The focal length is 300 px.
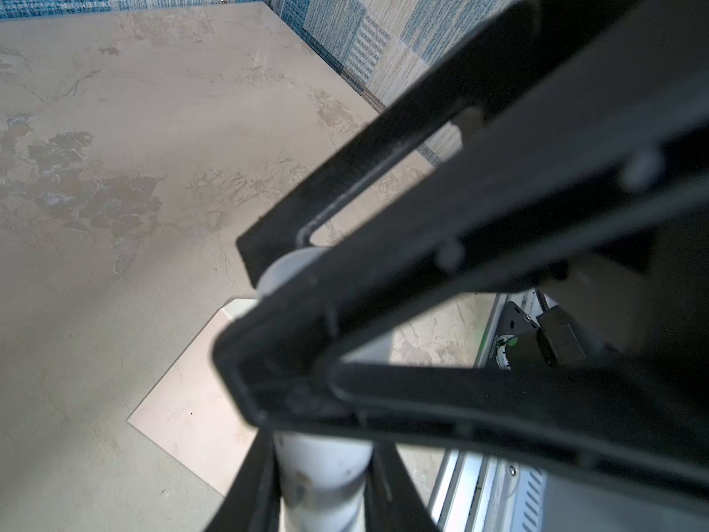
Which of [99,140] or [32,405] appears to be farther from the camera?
[99,140]

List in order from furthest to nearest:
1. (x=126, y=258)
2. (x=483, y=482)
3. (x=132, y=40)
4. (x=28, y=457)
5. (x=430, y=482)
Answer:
(x=132, y=40) → (x=483, y=482) → (x=430, y=482) → (x=126, y=258) → (x=28, y=457)

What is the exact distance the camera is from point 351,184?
0.222 feet

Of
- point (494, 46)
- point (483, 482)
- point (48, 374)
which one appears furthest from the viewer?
point (483, 482)

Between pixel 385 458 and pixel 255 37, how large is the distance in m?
0.677

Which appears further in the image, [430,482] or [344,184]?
[430,482]

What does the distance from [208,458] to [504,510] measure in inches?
12.68

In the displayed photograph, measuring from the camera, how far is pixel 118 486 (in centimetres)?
20.5

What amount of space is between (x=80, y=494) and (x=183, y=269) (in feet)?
0.582

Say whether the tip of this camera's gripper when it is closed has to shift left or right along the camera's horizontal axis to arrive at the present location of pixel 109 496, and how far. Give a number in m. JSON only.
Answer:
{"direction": "left", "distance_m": 0.165}

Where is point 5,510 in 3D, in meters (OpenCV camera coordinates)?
(-0.226, 0.149, 0.174)

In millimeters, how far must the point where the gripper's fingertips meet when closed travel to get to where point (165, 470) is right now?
212

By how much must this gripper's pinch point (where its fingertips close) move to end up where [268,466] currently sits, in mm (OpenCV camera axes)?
(-9, -5, -28)

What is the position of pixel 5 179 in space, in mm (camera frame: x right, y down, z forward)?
(-332, -77, 245)

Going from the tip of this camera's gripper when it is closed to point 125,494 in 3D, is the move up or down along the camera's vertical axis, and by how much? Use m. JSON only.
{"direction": "down", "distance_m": 0.108}

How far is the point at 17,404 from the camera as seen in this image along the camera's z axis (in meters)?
0.194

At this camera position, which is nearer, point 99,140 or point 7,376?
point 7,376

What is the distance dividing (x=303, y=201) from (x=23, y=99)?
440 millimetres

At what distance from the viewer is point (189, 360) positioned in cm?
26.0

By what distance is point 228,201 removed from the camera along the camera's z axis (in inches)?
13.90

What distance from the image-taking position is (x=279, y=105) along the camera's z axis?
479mm

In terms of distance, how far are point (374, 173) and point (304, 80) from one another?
0.577 meters

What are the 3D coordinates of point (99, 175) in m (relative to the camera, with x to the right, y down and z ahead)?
(-0.274, -0.091, 0.290)

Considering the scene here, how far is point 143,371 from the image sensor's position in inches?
9.45

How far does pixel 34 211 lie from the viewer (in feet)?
0.809

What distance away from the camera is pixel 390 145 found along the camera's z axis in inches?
2.63

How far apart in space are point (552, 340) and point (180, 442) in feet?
1.276
